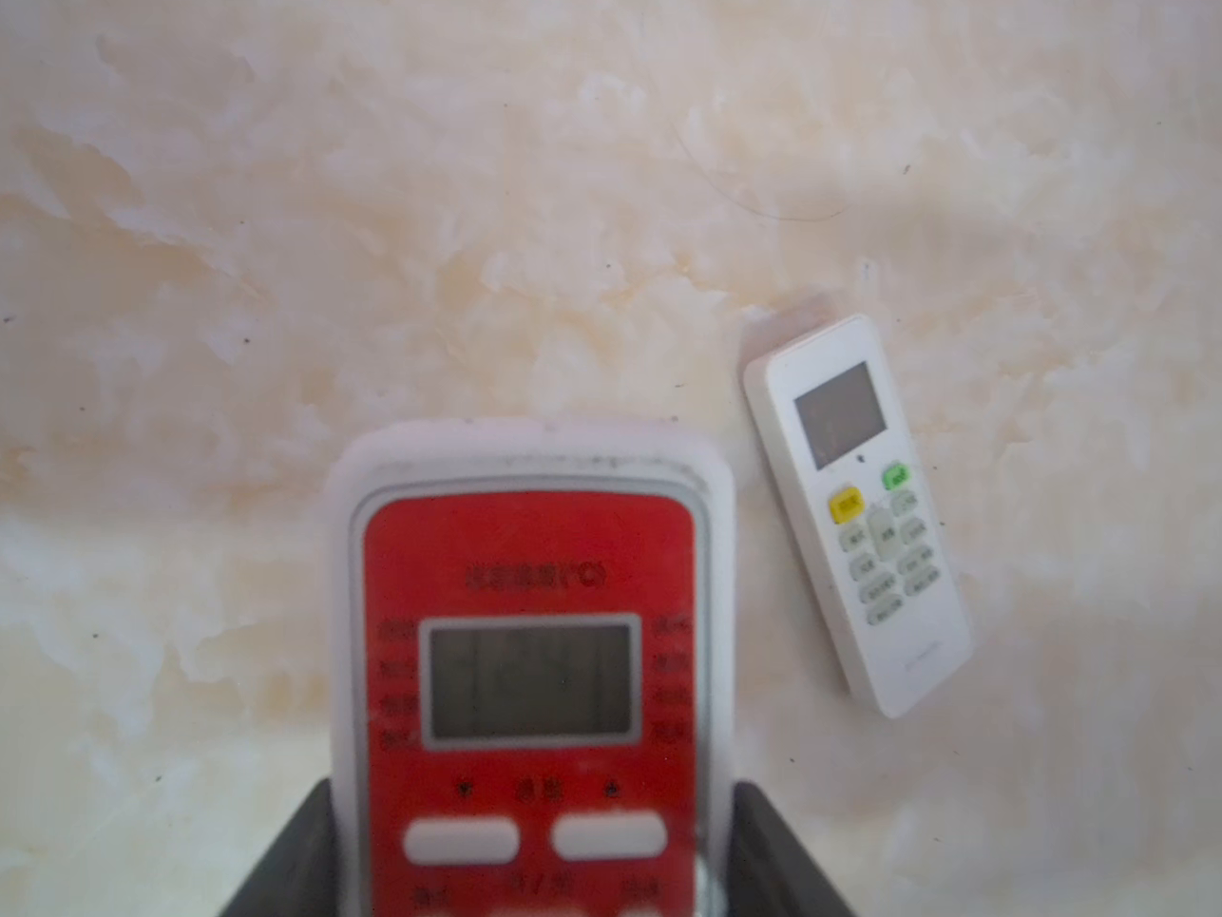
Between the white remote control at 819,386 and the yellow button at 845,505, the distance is 4.0 cm.
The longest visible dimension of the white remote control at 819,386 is 13.1 cm.
